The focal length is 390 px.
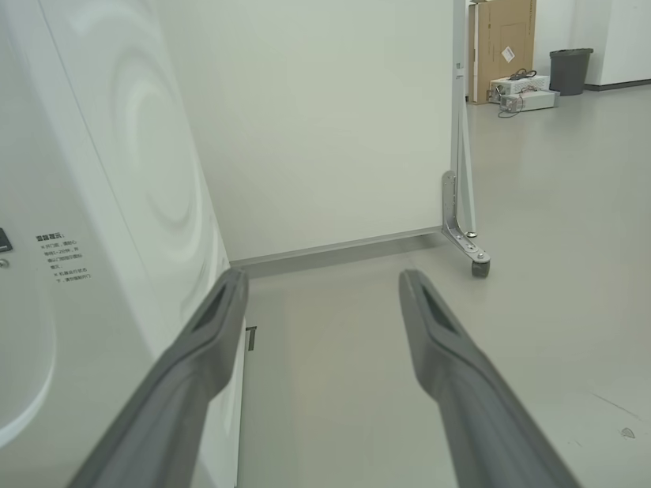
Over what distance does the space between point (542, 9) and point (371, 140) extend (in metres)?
2.90

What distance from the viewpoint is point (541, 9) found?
2.94m

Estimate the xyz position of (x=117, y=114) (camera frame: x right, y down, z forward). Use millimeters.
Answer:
(-206, -128, 369)

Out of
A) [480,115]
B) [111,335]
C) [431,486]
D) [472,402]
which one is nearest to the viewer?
[472,402]

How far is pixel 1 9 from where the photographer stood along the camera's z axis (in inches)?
9.21

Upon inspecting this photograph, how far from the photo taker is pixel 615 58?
2819 millimetres

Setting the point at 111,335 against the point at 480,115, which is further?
the point at 480,115

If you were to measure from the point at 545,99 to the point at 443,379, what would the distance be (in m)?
3.16

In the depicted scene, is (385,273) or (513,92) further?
(513,92)

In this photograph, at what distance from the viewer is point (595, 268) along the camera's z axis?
978mm

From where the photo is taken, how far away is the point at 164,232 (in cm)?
45.1

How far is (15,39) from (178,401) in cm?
30.4

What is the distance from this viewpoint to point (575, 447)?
0.58 m

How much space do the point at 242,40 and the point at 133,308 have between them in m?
0.71

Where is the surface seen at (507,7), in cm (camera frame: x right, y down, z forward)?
(130.4, -170.2, 280.1)

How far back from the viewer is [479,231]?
1.24 metres

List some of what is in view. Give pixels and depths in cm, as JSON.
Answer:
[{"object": "cardboard box", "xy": [502, 39], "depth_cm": 290.0}, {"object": "dark bin", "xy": [569, 72], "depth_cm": 286.3}]

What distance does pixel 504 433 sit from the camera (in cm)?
6.5
